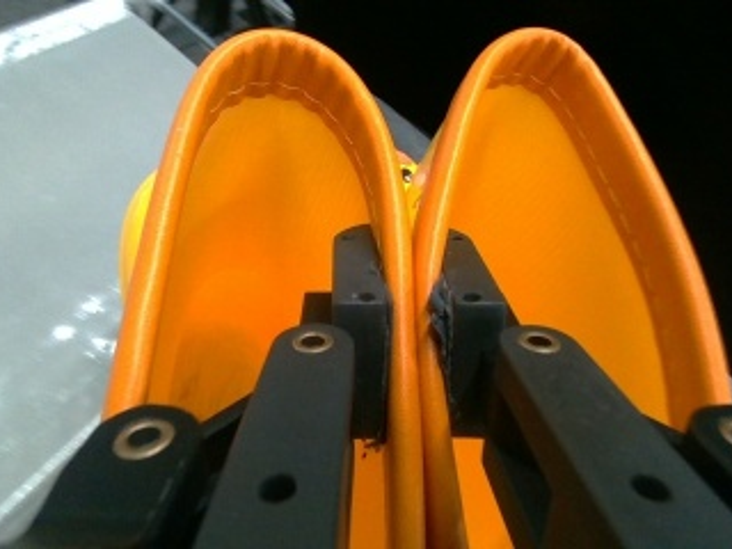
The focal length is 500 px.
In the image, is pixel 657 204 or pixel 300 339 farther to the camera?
pixel 657 204

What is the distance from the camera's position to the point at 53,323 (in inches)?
11.95

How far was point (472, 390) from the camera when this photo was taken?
8.7 cm

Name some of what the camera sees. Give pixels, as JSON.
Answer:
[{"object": "boots", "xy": [259, 216]}]

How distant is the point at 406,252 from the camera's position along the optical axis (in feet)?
0.320

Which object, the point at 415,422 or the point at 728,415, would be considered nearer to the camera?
the point at 728,415

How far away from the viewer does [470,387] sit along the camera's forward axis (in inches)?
3.41

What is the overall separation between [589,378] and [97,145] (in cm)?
39.1

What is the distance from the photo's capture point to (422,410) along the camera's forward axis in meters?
0.087

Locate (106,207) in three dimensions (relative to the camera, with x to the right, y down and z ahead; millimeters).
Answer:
(-183, -48, 346)

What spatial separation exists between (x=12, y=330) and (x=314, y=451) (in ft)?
1.036

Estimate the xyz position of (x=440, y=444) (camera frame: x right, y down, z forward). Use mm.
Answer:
(13, 29, 85)

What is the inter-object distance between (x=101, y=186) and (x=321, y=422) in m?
0.354

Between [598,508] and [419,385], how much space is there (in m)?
0.042

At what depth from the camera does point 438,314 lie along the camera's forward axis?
0.090m

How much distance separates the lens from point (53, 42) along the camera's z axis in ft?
1.270

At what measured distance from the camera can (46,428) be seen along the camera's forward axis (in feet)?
0.914

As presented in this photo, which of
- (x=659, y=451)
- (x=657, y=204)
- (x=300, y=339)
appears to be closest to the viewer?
(x=659, y=451)
